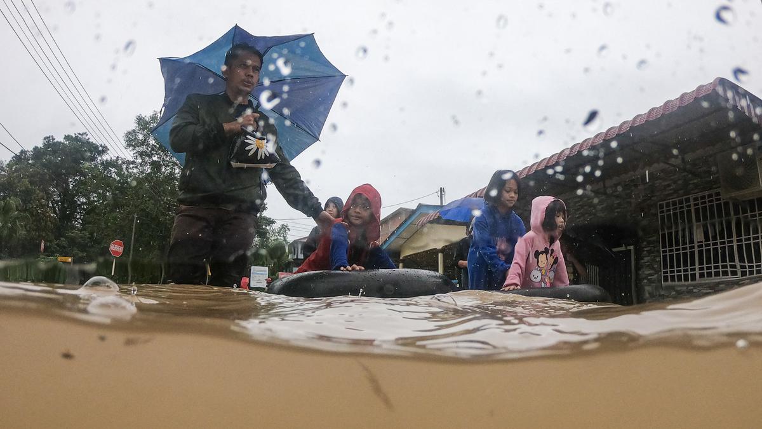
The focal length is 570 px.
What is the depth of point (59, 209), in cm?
227.9
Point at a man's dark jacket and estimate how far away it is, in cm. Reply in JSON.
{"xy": [216, 166], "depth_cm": 268.3}
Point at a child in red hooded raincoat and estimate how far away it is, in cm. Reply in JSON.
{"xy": [353, 236], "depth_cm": 346.6}
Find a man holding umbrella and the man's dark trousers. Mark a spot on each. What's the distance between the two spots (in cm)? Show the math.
Man holding umbrella: at (227, 181), depth: about 269.5 cm
Man's dark trousers: at (210, 246), depth: about 269.1 cm
Gap across the image: about 31.6 cm
Depth gap = 269.5 - 269.1 = 0.4 cm
Total distance = sqrt(gap across the image^2 + depth gap^2) = sqrt(31.6^2 + 0.4^2) = 31.6 cm
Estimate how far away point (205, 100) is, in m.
2.787
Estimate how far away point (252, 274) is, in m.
2.809
